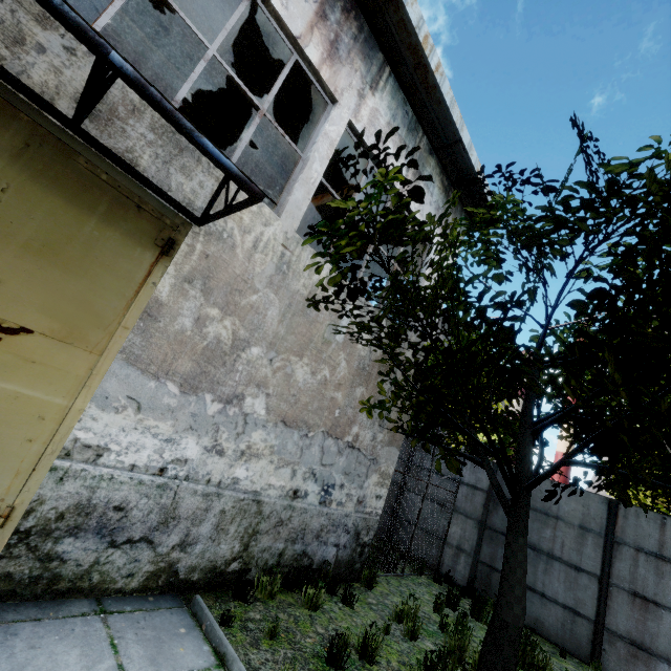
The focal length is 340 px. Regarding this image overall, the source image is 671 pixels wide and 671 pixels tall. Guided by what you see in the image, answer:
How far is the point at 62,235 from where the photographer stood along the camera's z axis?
3.41 m

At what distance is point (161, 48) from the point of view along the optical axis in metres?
8.74

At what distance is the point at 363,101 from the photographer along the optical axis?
649 cm

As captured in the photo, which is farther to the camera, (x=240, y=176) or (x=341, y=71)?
(x=341, y=71)

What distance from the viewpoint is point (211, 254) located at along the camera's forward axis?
14.9 ft

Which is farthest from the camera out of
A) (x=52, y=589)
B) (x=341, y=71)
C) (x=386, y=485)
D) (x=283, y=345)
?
(x=386, y=485)

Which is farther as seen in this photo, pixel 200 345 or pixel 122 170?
pixel 200 345

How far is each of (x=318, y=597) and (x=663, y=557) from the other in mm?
8075

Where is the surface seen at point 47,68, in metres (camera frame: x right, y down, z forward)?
(-2.82, -2.61, 3.28)

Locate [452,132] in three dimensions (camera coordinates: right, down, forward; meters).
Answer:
(2.74, -4.75, 7.86)

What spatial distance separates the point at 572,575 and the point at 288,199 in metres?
11.0

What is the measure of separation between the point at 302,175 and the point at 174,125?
9.88ft

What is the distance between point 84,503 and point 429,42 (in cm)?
947

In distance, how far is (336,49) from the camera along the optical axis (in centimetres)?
592

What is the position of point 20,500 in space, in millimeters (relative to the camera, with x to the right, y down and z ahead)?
(-3098, 1624, 3299)

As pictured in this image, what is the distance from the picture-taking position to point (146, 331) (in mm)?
4031

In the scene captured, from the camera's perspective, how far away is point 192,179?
4312 millimetres

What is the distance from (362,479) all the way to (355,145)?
6.20 meters

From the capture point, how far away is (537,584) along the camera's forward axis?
8781 mm

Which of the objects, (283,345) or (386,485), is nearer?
(283,345)

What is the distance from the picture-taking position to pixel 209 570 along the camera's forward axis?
188 inches

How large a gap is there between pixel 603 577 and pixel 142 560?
10.1m

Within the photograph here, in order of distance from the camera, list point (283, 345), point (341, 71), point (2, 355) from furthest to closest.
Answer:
1. point (341, 71)
2. point (283, 345)
3. point (2, 355)
